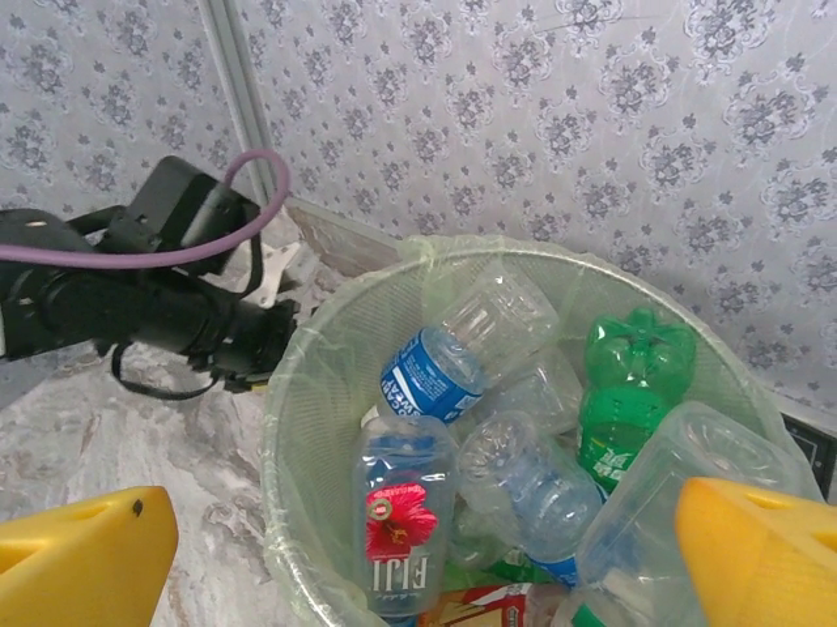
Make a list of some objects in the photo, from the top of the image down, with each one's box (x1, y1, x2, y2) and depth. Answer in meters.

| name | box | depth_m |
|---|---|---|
| mesh trash bin | [262, 236, 802, 627] | 0.319 |
| Fiji water bottle | [364, 260, 558, 423] | 0.317 |
| clear plastic container | [438, 260, 558, 387] | 0.317 |
| green plastic bottle | [578, 307, 696, 492] | 0.279 |
| clear plastic container | [451, 345, 583, 442] | 0.351 |
| clear plastic container | [577, 401, 810, 627] | 0.236 |
| Fiji water bottle | [458, 411, 603, 587] | 0.295 |
| Fiji water bottle | [353, 415, 456, 624] | 0.282 |
| clear plastic bottle | [449, 499, 511, 570] | 0.334 |

